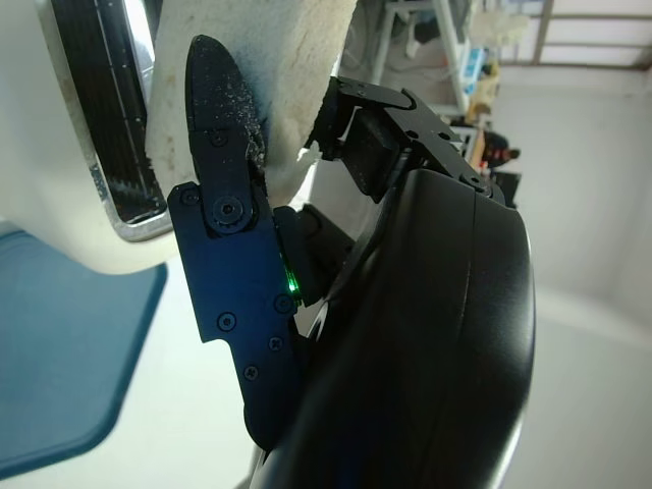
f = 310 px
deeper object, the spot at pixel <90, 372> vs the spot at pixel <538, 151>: the spot at pixel <538, 151>
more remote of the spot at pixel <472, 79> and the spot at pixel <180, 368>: the spot at pixel <472, 79>
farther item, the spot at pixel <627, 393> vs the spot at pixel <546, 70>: the spot at pixel <546, 70>
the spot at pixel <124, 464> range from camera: 0.40 metres
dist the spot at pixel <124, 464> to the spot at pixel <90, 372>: 0.17 metres
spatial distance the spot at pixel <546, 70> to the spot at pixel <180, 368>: 4.94 metres
